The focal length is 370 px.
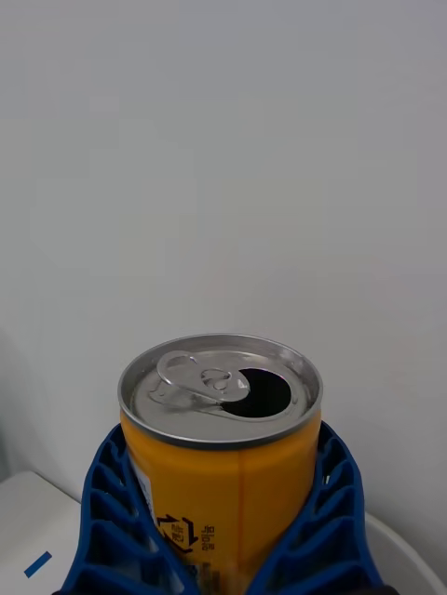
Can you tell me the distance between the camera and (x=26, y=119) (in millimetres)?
301

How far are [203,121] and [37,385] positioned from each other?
437 millimetres

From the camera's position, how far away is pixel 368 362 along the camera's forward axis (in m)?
0.194

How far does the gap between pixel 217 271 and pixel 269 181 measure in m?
0.066

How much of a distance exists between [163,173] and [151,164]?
11mm

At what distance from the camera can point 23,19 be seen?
0.264m

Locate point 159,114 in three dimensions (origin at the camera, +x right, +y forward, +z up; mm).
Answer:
(-38, 220, 111)

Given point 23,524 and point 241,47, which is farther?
point 23,524

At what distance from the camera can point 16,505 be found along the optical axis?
26.68 inches

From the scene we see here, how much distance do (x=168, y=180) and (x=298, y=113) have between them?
0.093 meters

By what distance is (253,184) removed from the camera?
19.8 cm

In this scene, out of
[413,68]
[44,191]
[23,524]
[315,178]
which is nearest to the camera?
[413,68]

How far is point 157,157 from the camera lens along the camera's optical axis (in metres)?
0.231

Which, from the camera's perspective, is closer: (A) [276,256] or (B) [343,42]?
(B) [343,42]

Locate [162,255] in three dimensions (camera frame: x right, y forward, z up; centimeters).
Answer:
(-4.2, 25.9, 3.1)

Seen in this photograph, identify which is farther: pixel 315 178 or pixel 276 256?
pixel 276 256

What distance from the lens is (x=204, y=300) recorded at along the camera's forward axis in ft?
0.816

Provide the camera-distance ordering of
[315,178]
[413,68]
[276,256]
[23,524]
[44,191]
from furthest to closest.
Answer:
[23,524], [44,191], [276,256], [315,178], [413,68]

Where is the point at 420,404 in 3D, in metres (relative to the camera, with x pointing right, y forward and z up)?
(0.102, 0.187, -0.055)

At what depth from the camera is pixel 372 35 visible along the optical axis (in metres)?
0.149

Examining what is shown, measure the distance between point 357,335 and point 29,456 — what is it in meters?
0.662

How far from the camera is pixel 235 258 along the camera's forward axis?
22.1 cm

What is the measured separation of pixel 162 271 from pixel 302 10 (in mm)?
170
